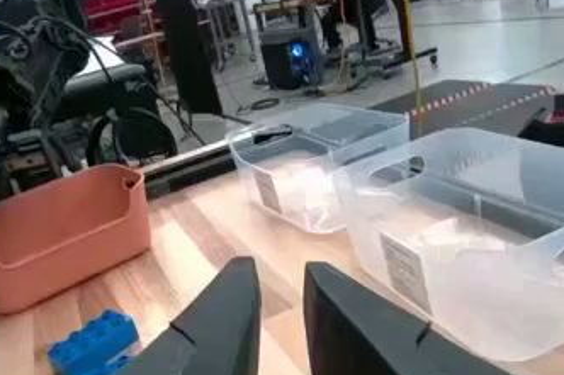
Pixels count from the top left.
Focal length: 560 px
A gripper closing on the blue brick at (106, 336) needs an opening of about 33 mm.
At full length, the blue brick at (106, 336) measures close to 67 mm.
